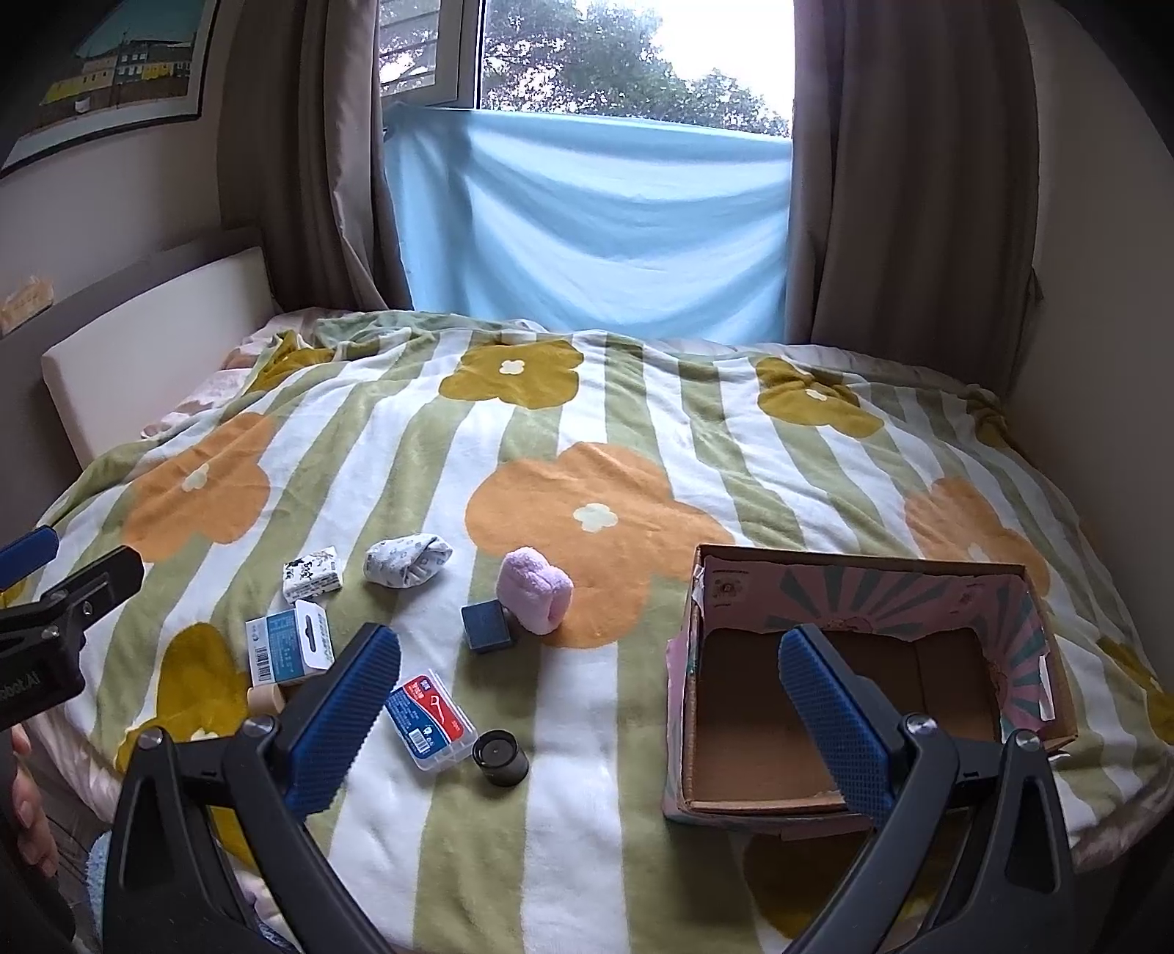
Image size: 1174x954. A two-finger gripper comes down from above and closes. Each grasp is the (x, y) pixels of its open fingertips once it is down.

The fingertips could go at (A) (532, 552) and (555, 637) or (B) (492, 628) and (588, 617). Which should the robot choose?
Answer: A

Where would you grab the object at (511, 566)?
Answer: [[484, 598], [581, 583]]

